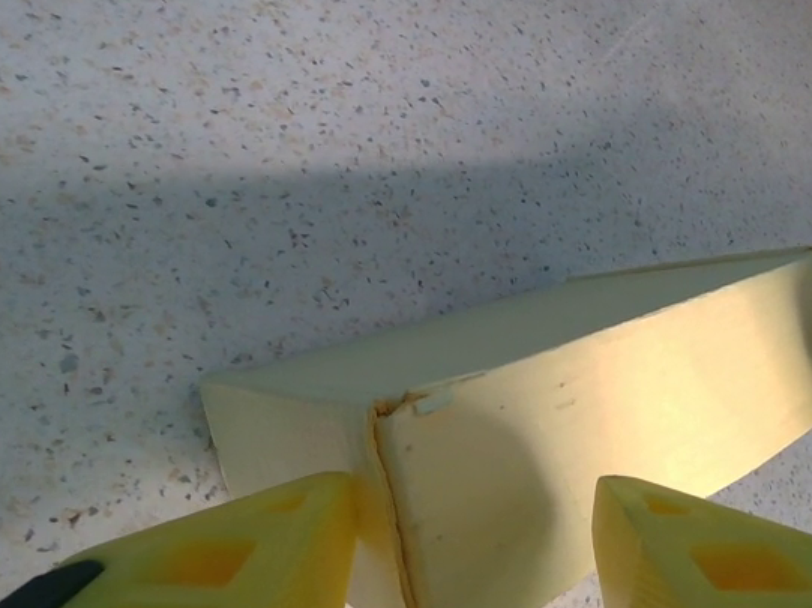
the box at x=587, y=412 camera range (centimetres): 10.7
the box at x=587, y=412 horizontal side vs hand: right
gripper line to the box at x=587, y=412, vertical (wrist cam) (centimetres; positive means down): -0.4
